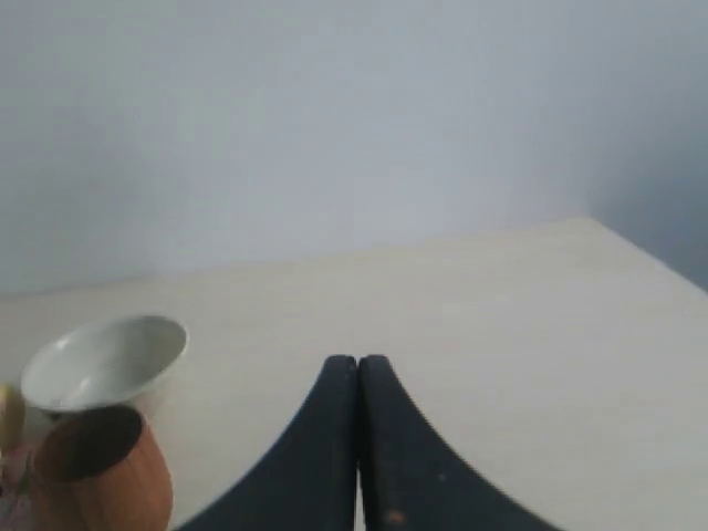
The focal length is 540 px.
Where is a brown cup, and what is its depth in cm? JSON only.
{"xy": [100, 476], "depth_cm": 29.8}
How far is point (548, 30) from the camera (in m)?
0.620
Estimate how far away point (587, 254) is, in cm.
62.6
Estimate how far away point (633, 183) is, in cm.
73.0
